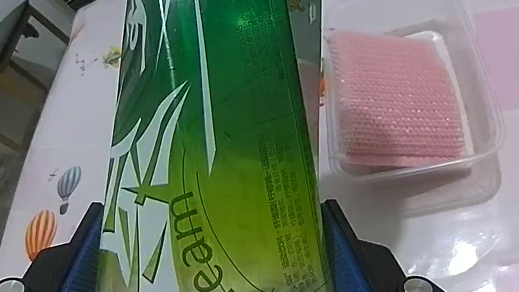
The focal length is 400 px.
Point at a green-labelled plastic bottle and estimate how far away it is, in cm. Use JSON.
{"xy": [220, 101], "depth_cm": 9.7}
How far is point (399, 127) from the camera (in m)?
0.221
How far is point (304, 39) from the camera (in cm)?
10.7
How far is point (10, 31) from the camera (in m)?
1.274
